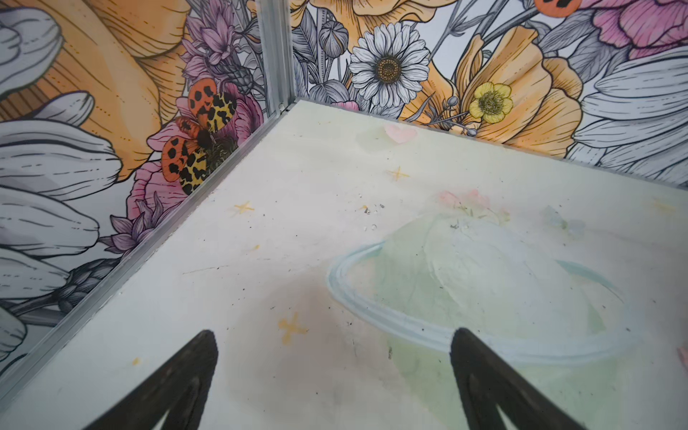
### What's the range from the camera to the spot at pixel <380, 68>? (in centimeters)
around 40cm

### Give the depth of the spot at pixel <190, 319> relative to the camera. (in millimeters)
around 195mm

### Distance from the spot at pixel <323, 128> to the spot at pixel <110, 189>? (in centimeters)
around 27cm

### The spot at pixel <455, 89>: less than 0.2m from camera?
no

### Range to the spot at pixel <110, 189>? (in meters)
around 0.24m

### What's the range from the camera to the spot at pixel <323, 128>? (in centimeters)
around 38cm

